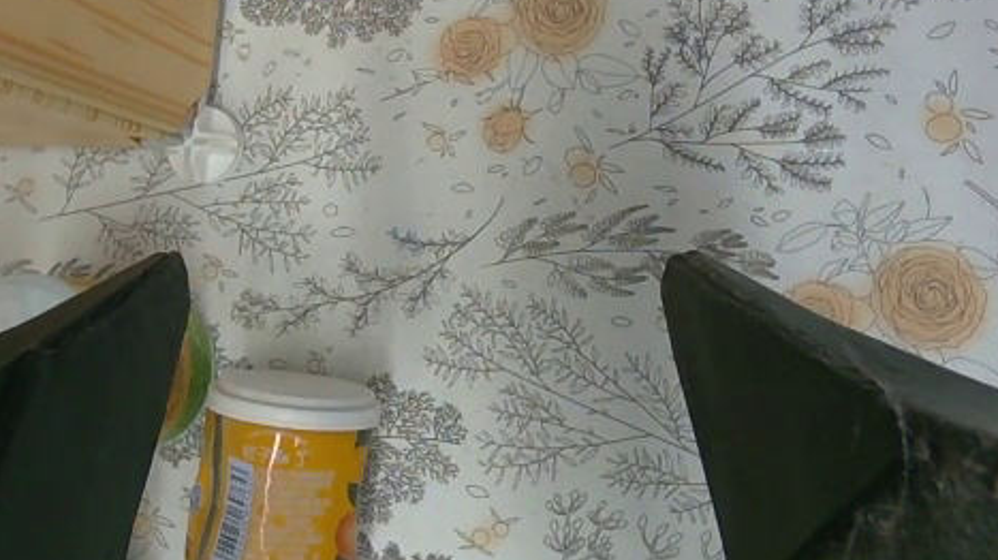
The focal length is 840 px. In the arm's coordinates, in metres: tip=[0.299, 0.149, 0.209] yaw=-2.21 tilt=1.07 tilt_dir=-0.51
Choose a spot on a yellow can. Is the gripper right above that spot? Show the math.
Yellow can: pixel (287, 434)
Spot straight below the gripper: (544, 299)
Error right in the picture: about -0.083 m
Error up in the picture: about -0.048 m
Picture right, in the arm's axes = (cos(yaw), sin(yaw)) = (cos(-2.21), sin(-2.21)) = (-0.597, -0.803)
Picture up, in the arm's axes = (-sin(yaw), cos(yaw)) = (0.803, -0.597)
Move = error right * picture right + error up * picture up = -0.083 * (-0.597, -0.803) + (-0.048) * (0.803, -0.597) = (0.011, 0.095) m
Target = tip + move = (0.299, 0.149) + (0.011, 0.095) = (0.310, 0.244) m
Length of the move = sqrt(0.011^2 + 0.095^2) = 0.096 m
Lined up (within 0.02 m)? 0.096 >= 0.02, so no
